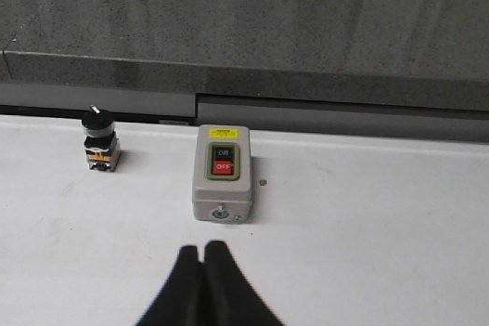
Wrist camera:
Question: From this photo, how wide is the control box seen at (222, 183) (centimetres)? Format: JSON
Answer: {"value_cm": 5.6}

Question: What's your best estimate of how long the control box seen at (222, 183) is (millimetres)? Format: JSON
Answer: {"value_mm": 107}

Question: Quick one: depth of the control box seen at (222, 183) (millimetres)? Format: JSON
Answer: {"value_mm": 443}

